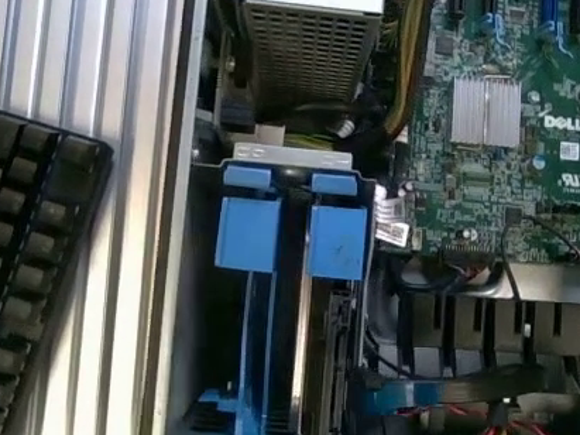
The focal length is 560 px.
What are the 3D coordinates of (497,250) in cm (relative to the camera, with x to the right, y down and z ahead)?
(13.1, 2.1, 33.9)

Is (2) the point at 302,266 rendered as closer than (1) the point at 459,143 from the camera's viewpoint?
Yes

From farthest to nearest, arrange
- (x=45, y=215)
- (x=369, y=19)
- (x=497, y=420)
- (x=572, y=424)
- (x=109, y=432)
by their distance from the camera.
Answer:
1. (x=109, y=432)
2. (x=45, y=215)
3. (x=572, y=424)
4. (x=497, y=420)
5. (x=369, y=19)

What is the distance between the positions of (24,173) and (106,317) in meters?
0.101

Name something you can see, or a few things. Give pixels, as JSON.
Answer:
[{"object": "blue wire", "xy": [418, 390]}]

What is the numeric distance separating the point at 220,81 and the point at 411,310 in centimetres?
13.9

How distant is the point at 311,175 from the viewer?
0.699 feet

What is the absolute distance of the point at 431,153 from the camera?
0.344 meters

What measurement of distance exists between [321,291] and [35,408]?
0.799ft

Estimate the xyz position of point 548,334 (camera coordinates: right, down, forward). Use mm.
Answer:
(127, 57, 263)

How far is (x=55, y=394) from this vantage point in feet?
1.181

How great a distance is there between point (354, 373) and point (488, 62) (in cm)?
23.7

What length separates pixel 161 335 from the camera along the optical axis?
18.9 centimetres

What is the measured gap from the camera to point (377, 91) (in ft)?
1.094

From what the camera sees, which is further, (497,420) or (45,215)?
(45,215)

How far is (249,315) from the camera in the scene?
0.227m

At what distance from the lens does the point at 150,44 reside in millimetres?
378

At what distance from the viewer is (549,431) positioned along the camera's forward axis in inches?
10.08
